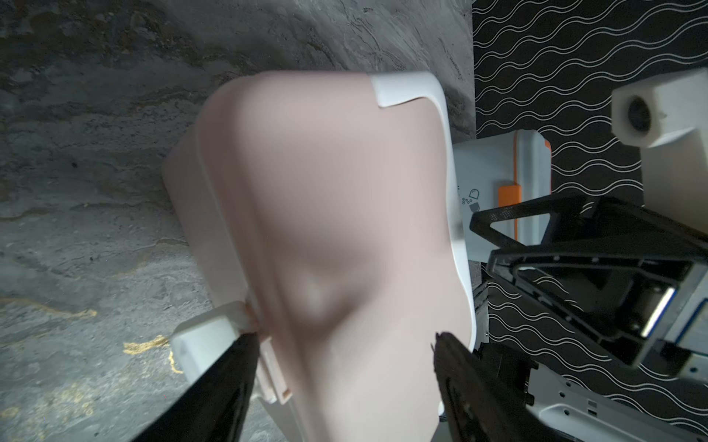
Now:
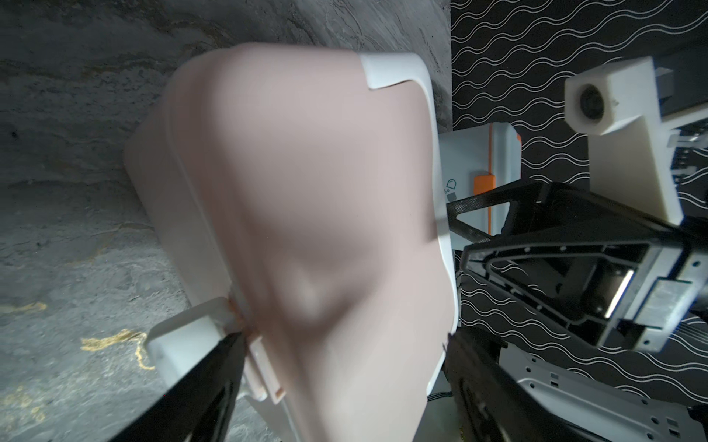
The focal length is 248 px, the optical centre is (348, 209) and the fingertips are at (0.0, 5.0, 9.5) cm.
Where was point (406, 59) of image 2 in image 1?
[417, 78]
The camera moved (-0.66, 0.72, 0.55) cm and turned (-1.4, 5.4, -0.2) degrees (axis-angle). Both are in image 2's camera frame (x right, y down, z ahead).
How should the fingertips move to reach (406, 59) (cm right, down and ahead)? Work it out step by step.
Match in image 1: (417, 78)
Lens distortion: small, but non-square pixels can throw off triangulation
Depth ≈ 13.0 cm
Right of the camera ≈ 3.0 cm
Down from the camera ≈ -7.3 cm
From the fingertips = (right, down, depth) − fingertips = (3.0, -7.3, 13.0) − (0.0, 5.0, 9.5) = (3.0, -12.3, 3.5) cm
If I closed now, would that point be between the fingertips? no
